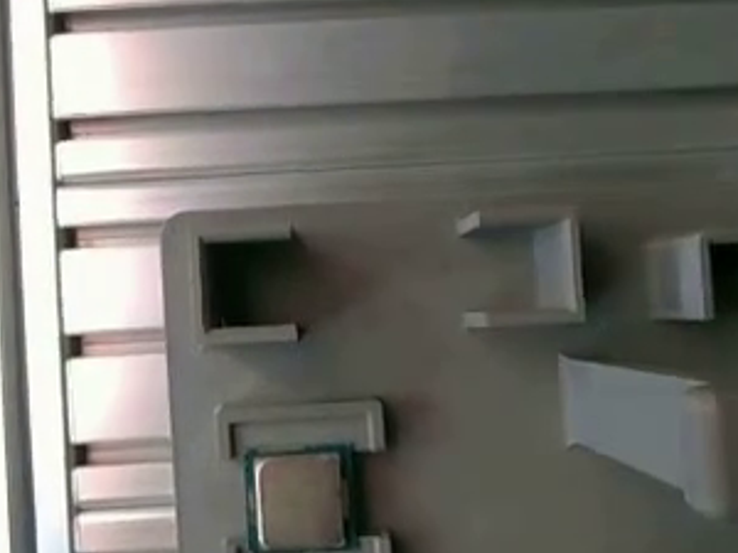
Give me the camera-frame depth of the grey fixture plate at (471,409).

Its depth is about 35.6 centimeters.

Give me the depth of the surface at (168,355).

Its depth is about 35.0 centimeters.

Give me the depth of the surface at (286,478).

Its depth is about 33.6 centimeters.

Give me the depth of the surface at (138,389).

Its depth is about 35.4 centimeters.

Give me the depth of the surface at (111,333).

Its depth is about 35.7 centimeters.

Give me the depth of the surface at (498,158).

Its depth is about 36.7 centimeters.

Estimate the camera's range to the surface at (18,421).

That's 35.3 centimeters.

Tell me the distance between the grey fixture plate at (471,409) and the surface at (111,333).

Straight line: 13.5 centimeters.

